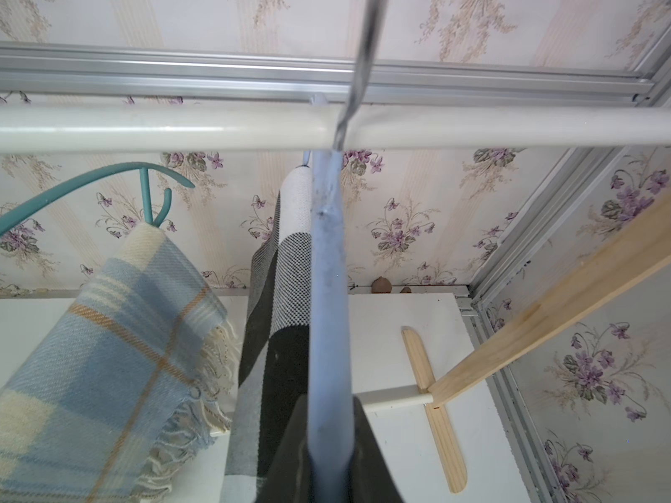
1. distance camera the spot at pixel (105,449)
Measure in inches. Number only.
8.8
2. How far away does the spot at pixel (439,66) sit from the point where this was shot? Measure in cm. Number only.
30.2
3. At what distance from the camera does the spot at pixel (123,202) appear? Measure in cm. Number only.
42.3
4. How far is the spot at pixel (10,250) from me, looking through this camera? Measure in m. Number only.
0.464
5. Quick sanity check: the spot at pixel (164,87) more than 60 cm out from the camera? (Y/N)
N
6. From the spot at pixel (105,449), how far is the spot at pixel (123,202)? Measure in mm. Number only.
330
